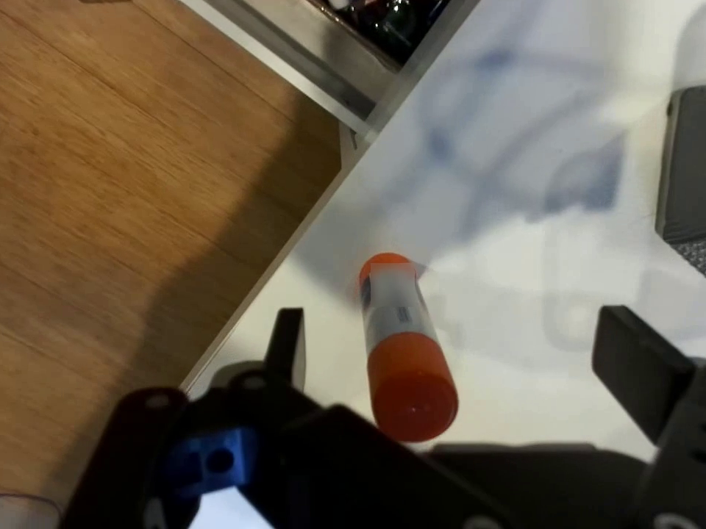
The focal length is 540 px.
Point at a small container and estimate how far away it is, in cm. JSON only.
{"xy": [415, 399], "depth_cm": 16.3}
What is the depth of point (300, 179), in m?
0.988
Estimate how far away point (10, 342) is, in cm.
110.4
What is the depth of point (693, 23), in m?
0.221
